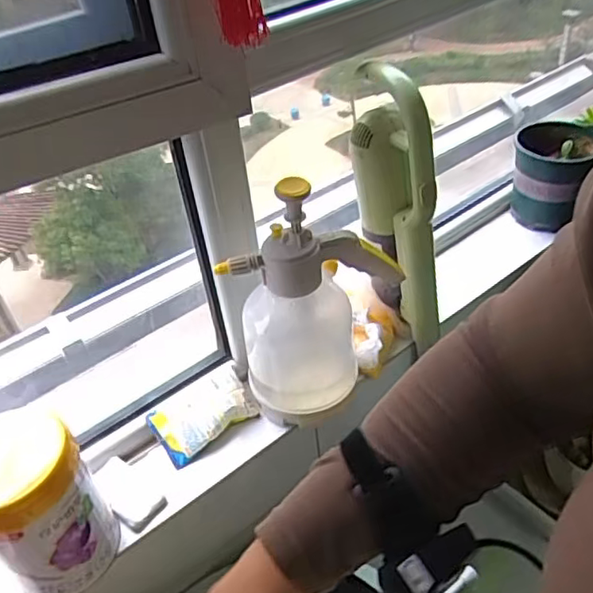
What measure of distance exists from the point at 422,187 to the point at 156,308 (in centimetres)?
76.0

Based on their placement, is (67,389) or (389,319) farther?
(67,389)

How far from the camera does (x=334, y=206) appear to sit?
157.4 centimetres

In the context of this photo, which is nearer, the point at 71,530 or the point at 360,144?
the point at 71,530

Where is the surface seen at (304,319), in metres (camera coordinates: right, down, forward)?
(0.010, 0.029, 0.759)

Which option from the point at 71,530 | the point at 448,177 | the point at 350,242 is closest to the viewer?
the point at 71,530

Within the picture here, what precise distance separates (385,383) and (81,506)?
1.539ft

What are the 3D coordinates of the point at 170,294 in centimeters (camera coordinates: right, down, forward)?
(-28.0, -0.4, 133.5)

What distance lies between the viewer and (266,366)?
77.9cm

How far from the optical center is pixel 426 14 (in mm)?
762

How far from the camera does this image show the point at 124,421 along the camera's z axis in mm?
831

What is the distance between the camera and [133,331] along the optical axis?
1304 mm

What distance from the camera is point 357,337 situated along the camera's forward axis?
900mm

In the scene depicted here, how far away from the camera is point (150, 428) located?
83.0 cm

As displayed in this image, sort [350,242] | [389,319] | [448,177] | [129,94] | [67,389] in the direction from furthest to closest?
[448,177], [67,389], [389,319], [350,242], [129,94]

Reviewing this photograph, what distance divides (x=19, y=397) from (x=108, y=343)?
206 millimetres

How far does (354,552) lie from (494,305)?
19.2cm

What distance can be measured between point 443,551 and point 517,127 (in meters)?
1.635

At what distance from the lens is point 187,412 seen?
0.826m

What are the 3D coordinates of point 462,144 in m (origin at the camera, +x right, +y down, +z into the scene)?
(0.476, -0.437, 1.717)

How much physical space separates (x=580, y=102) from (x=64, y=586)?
1660 millimetres

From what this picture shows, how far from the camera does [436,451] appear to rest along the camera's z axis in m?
0.410

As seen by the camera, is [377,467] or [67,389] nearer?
[377,467]
